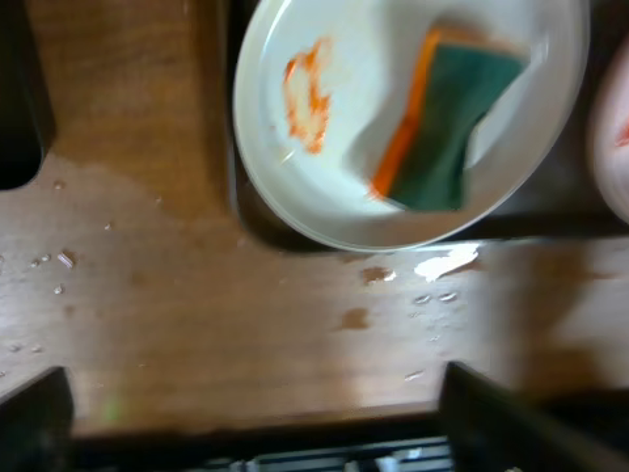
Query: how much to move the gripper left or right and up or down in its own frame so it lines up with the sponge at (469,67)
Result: 4.1in right and 2.2in up
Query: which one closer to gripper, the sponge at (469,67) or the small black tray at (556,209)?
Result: the sponge
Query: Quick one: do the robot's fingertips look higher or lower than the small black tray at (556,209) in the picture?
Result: lower
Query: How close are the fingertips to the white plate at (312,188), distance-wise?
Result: ~7.5in
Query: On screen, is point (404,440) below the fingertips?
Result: yes
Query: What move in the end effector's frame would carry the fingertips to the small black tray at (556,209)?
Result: 8.1in right, 1.6in down and 7.9in forward
